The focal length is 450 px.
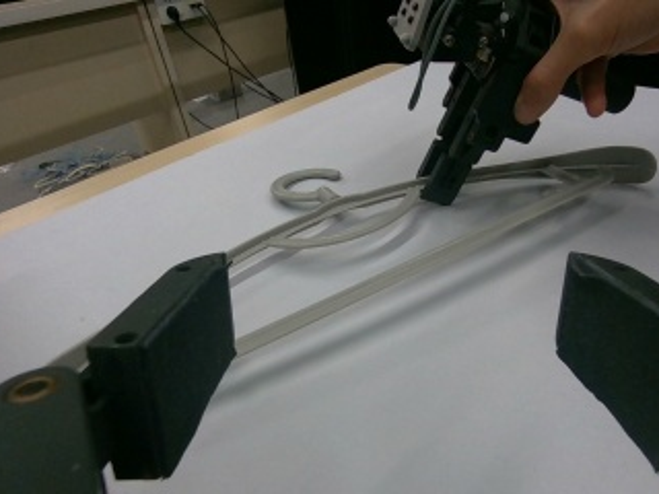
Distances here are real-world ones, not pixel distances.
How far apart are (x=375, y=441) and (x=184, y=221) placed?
0.795ft

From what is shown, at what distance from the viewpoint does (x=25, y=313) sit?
0.986 feet

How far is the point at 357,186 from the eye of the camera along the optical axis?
37.5 centimetres

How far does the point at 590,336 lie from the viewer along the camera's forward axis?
0.087 metres

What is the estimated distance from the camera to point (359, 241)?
12.36 inches

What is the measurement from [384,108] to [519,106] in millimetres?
271

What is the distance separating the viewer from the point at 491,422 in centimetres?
19.5

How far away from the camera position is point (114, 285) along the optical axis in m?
0.311

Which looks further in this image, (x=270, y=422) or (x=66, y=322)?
(x=66, y=322)

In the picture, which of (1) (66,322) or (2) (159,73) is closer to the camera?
(1) (66,322)

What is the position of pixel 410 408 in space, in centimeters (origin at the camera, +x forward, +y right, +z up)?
(20.6, 3.8, -7.6)

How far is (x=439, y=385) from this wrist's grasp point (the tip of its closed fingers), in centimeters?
12.3

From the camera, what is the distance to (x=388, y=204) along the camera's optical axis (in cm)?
34.6

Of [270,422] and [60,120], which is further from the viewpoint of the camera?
[60,120]

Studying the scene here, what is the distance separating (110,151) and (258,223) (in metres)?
2.171

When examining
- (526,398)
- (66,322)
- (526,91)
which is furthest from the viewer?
(66,322)

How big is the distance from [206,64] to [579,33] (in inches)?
66.28

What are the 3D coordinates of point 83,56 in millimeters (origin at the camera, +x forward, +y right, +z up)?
(1448, -768, 598)

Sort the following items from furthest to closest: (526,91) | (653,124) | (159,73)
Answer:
(159,73) > (653,124) > (526,91)

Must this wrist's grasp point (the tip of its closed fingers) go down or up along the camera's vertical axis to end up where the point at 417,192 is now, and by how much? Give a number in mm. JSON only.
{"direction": "up", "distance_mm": 48}

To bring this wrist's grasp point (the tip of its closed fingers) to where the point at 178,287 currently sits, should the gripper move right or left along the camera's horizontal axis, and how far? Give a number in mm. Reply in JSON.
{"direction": "left", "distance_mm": 45}

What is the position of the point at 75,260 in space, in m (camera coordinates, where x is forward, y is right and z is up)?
(0.342, -0.187, -0.010)

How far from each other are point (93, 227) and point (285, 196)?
160 mm

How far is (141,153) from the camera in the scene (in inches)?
85.08

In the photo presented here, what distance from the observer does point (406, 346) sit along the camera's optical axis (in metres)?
0.235

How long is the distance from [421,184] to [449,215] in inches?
1.24

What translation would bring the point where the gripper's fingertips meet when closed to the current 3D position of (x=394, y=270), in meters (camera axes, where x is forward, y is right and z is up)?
(0.161, 0.023, -0.007)
